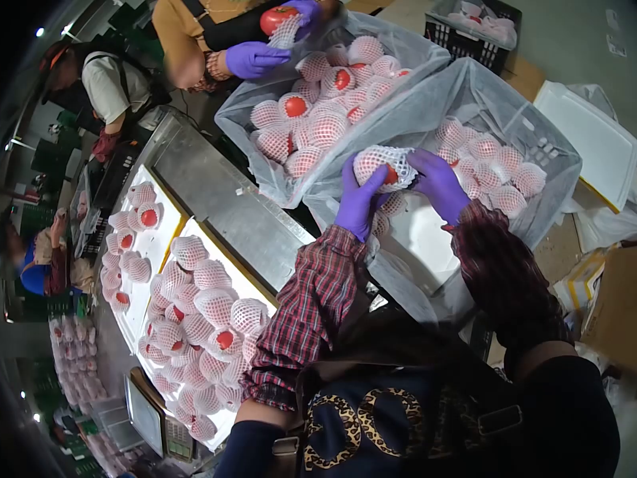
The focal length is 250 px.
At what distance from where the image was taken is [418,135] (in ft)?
1.509

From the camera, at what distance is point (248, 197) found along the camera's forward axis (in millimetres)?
627

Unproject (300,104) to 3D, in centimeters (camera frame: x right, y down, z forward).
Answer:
(-5.5, -34.0, 55.5)

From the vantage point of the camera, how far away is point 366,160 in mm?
353

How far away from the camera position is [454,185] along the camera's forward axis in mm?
297

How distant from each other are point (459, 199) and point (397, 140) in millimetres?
211

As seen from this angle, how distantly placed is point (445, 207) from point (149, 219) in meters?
0.834

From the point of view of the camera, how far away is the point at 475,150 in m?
0.503

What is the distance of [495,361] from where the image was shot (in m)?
0.172

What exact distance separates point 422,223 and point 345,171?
33.2 centimetres

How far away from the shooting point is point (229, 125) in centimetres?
50.9

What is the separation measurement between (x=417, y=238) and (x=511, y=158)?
12.98 inches

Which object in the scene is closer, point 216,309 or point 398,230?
point 216,309

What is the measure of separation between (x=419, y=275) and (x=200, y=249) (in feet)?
1.865

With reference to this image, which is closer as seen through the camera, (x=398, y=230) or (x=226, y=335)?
(x=226, y=335)

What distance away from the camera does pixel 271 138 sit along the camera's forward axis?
0.516 meters

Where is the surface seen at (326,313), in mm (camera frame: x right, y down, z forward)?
(9, 102, 324)

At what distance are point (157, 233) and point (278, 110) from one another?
554 millimetres

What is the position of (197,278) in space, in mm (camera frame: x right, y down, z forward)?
(-284, 90, 516)

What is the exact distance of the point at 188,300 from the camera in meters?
0.532
